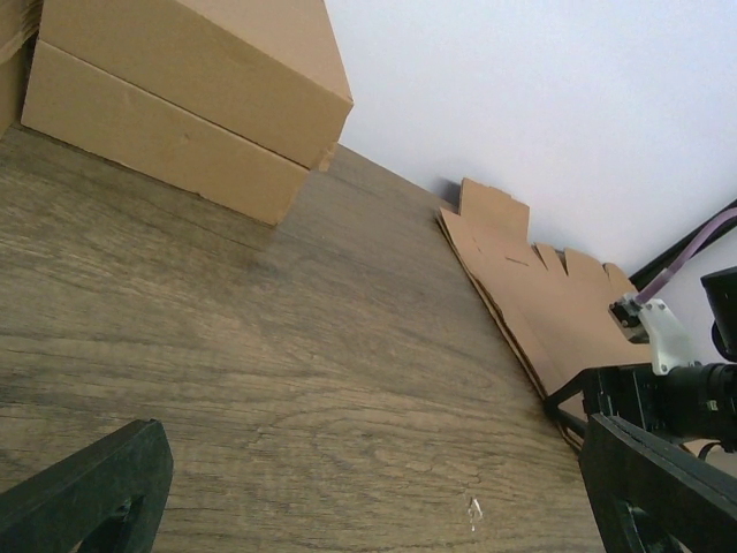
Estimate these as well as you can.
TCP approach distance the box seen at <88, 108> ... 23.7 centimeters
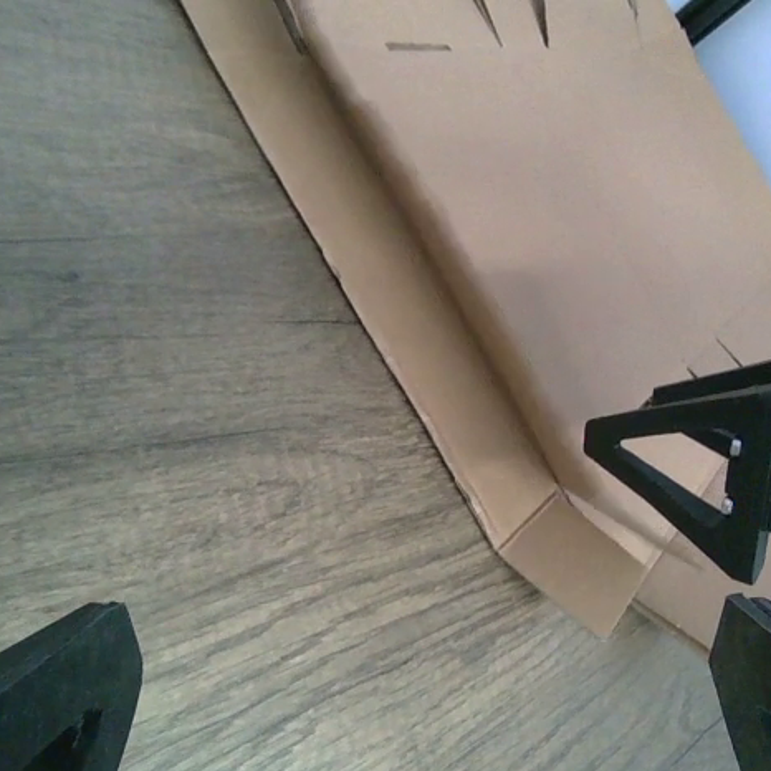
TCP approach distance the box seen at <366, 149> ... 28.1 centimeters
